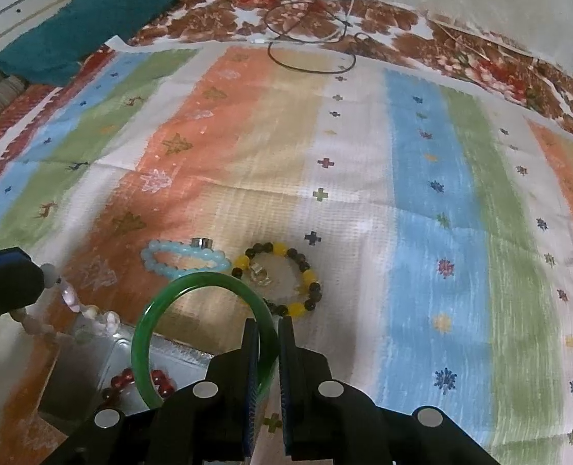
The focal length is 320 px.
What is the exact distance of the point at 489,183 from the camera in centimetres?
37.6

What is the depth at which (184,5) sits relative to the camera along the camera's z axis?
73.4 centimetres

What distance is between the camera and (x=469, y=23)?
674 mm

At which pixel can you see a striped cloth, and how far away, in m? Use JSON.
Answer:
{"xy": [429, 206], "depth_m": 0.339}

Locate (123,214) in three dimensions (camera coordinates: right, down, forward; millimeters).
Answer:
(-177, -22, 313)

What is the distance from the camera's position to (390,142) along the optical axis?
1.339ft

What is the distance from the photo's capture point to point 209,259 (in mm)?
289

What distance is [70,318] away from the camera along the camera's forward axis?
0.230 meters

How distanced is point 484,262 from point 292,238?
8.39 inches

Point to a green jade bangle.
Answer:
(171, 298)

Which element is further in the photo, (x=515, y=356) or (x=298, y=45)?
(x=298, y=45)

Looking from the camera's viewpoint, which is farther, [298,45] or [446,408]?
[298,45]

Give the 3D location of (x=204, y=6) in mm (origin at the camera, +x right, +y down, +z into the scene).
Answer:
(-227, -661, 724)

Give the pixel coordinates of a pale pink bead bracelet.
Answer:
(71, 314)

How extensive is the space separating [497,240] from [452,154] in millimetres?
153

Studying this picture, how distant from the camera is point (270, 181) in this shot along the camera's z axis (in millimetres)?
352

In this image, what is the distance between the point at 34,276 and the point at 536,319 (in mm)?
416

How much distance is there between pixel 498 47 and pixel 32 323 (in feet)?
3.506

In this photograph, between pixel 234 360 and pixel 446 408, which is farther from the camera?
pixel 446 408

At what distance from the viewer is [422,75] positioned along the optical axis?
56.3 centimetres
